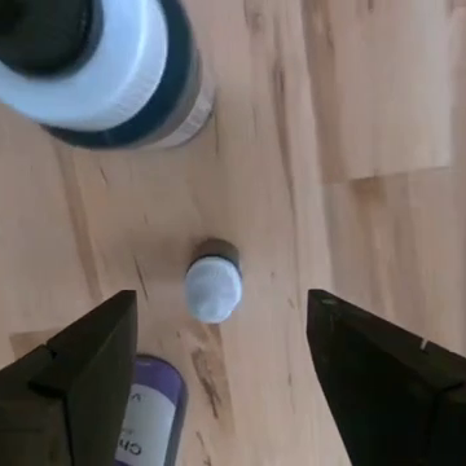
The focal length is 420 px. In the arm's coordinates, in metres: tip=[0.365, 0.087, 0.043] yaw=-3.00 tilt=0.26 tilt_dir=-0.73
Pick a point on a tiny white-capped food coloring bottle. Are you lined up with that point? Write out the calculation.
Tiny white-capped food coloring bottle: at (212, 285)
Spot straight below the gripper: (230, 292)
Gap right in the image ≈ -0.006 m
Gap up in the image ≈ 0.002 m
Image right, in the arm's axes = (cos(yaw), sin(yaw)) = (cos(-3.00), sin(-3.00)) = (-0.990, -0.141)
Image up, in the arm's axes = (-sin(yaw), cos(yaw)) = (0.141, -0.990)
Move = gap right × image right + gap up × image up = -0.006 × (-0.990, -0.141) + 0.002 × (0.141, -0.990) = (0.006, -0.001) m
Goal = tip + move = (0.365, 0.087) + (0.006, -0.001) = (0.371, 0.086) m
Distance to move = √(0.006² + (-0.001)²) = 0.006 m
Lined up (within 0.02 m)? 0.006 < 0.02, so yes
